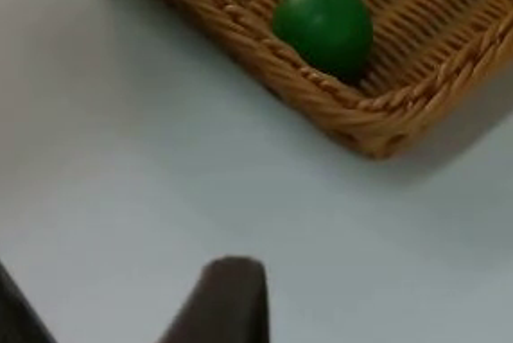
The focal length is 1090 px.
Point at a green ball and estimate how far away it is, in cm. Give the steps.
Position in the image: (321, 17)
Edges: (281, 2), (371, 47)
Span in the image = √((371 − 281)² + (47 − 2)²) = 101 px
Actual span ≈ 4.3 cm
Depth = focal length × actual span / span in the image = 1090 × 4.3 / 101 = 46.4 cm
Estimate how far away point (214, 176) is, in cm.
46.4
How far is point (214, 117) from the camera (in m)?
0.486
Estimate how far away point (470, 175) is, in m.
0.461
